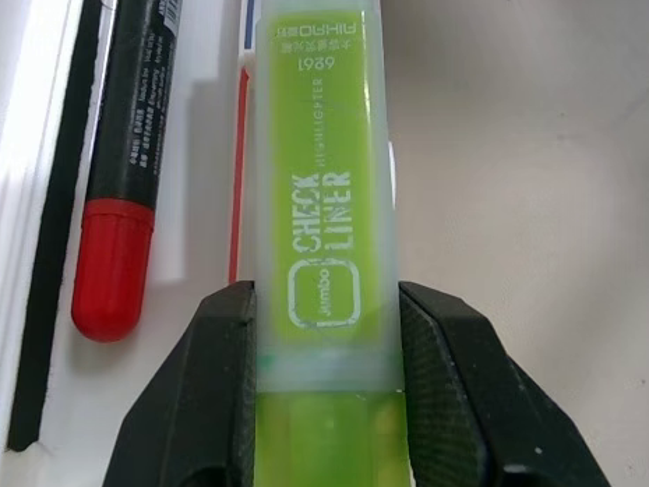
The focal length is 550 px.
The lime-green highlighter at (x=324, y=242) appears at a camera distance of 9.5 centimeters.
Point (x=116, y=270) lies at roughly 13.7 centimeters from the camera.
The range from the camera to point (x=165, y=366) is 7.0 centimeters.
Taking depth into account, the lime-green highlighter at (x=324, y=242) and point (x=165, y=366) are 3.6 centimeters apart.
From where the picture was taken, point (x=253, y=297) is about 9.3 centimeters away.
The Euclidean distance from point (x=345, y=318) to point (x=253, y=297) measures 1.6 centimeters.
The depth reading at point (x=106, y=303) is 13.3 centimeters.
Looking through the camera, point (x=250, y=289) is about 9.5 centimeters away.
